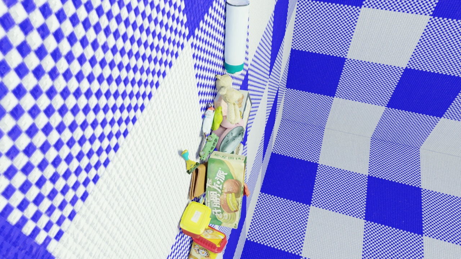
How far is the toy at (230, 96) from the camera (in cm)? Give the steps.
Edge pixels: (223, 74), (238, 122)
Real span ≈ 15.1 cm
Span in the image = √((238 - 223)² + (122 - 74)²) = 50 px
Focal length ≈ 330 px
Distance from the camera = focal length × real span / span in the image = 330 × 15.1 / 50 = 99.7 cm
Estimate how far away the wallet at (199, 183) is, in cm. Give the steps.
Edge pixels: (201, 163), (196, 197)
Real span ≈ 10.7 cm
Span in the image = √((201 - 196)² + (197 - 163)²) = 34 px
Distance from the camera = focal length × real span / span in the image = 330 × 10.7 / 34 = 103.9 cm
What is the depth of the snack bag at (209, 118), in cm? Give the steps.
Edge pixels: (211, 105), (204, 135)
Real span ≈ 9.1 cm
Span in the image = √((211 - 204)² + (135 - 105)²) = 31 px
Distance from the camera = focal length × real span / span in the image = 330 × 9.1 / 31 = 96.9 cm
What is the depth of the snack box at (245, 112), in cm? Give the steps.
Edge pixels: (244, 90), (244, 141)
Real span ≈ 21.6 cm
Span in the image = 141 - 90 = 51 px
Distance from the camera = focal length × real span / span in the image = 330 × 21.6 / 51 = 139.8 cm
